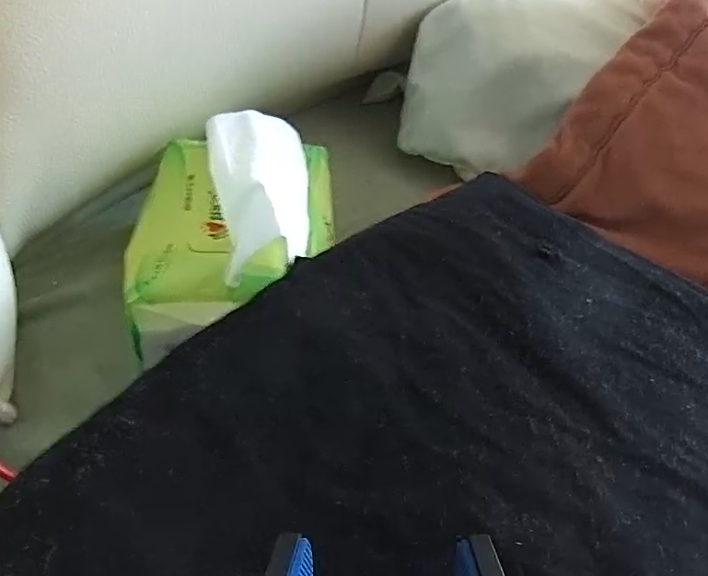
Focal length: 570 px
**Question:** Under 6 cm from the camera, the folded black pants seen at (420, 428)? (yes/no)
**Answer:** No

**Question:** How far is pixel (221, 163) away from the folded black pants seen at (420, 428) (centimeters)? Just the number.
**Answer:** 15.9

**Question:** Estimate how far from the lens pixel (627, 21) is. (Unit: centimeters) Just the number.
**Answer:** 34.6

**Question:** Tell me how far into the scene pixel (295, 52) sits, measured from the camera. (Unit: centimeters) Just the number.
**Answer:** 31.8

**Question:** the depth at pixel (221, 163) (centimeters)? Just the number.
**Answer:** 24.9

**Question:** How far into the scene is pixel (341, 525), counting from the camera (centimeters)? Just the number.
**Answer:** 12.7

